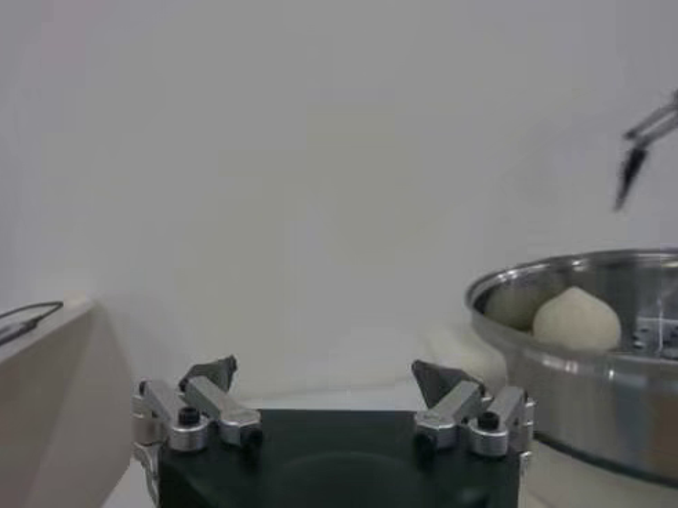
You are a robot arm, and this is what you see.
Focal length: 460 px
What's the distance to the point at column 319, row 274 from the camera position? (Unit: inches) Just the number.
27.1
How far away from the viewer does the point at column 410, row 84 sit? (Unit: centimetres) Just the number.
64.3
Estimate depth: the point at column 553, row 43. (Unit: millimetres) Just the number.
638
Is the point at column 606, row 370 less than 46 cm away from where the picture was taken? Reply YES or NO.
YES
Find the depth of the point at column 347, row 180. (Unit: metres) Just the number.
0.663
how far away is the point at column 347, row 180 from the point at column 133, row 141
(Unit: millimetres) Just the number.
316
